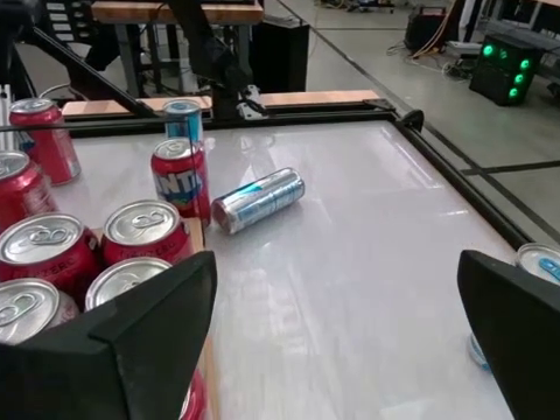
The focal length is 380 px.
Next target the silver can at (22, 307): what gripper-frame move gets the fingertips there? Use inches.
6.7 inches left / 2.9 inches down / 3.4 inches forward
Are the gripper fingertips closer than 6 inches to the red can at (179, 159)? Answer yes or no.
no
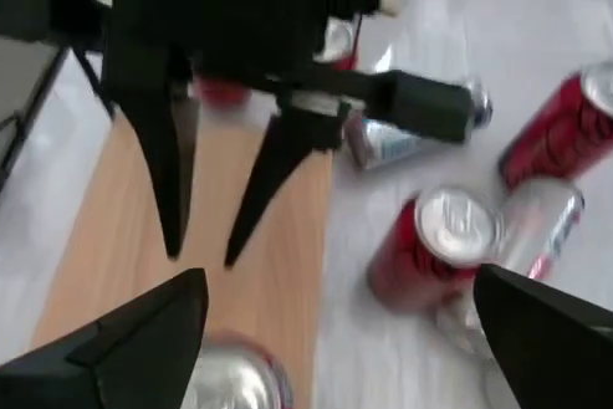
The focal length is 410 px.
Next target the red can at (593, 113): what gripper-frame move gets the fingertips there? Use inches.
7.8 inches right / 1.1 inches up / 8.0 inches forward
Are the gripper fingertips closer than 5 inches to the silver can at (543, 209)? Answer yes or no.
no
